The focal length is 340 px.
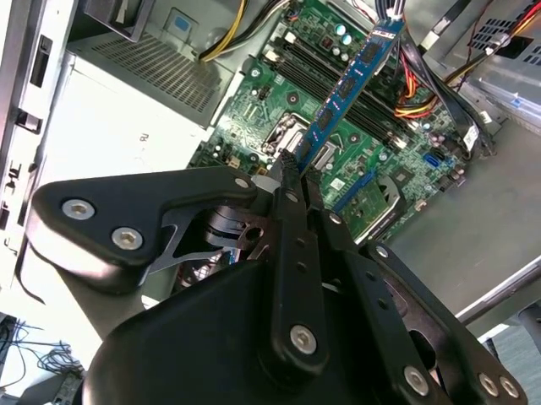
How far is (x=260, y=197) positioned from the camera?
12.4cm

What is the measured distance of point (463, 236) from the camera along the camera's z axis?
0.319 metres

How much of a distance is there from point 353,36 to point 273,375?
0.296 meters

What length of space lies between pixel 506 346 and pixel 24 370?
3063mm

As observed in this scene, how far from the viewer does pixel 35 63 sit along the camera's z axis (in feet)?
0.545

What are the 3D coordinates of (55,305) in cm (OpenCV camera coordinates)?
(-4.5, 2.2, 7.1)

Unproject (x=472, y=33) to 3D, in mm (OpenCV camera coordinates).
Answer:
(165, -136, 268)

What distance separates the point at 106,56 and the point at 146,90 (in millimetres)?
34

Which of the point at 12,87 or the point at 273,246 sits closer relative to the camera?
the point at 273,246

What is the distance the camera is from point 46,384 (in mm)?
1922

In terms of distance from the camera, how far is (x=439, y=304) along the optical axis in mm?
101

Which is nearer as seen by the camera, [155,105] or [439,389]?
[439,389]

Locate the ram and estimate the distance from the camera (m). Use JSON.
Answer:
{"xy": [342, 94], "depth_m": 0.157}

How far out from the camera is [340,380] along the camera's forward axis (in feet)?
0.219

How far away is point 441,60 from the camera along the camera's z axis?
12.05 inches

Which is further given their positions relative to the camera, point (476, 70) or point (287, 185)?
point (476, 70)

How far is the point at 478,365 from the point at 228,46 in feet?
0.925

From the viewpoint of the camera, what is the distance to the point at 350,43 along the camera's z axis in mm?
290
